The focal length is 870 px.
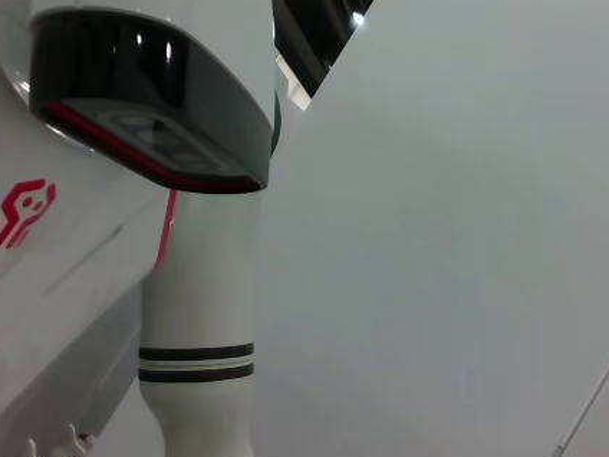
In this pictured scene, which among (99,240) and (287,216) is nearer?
(99,240)

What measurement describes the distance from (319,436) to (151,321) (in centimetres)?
38.3

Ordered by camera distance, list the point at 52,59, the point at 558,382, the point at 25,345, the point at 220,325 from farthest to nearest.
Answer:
the point at 558,382
the point at 220,325
the point at 25,345
the point at 52,59

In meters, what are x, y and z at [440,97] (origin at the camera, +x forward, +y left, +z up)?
(0.880, -0.139, 0.135)

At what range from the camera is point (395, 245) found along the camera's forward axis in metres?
0.867

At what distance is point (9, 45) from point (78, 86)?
4.2cm

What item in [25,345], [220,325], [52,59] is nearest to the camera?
[52,59]

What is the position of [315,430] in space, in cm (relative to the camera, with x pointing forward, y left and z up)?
(85.9, -1.1, -19.6)

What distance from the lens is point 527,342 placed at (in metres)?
0.818

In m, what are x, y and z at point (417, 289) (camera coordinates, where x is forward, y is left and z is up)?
(0.854, -0.111, -0.060)

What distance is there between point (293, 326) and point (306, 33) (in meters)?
4.945

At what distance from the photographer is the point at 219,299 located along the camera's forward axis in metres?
0.515

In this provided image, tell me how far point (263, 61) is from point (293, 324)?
56.8 cm

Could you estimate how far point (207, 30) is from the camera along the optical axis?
272mm

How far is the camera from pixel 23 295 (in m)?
0.371

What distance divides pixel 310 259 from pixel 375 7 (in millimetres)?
278

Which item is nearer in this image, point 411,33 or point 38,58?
point 38,58

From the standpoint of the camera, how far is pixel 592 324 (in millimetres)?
806

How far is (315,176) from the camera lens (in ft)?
2.961

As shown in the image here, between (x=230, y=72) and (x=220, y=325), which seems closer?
(x=230, y=72)

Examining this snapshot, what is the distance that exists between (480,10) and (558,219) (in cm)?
23.3

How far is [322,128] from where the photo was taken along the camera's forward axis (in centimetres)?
91.0

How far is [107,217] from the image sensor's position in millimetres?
396
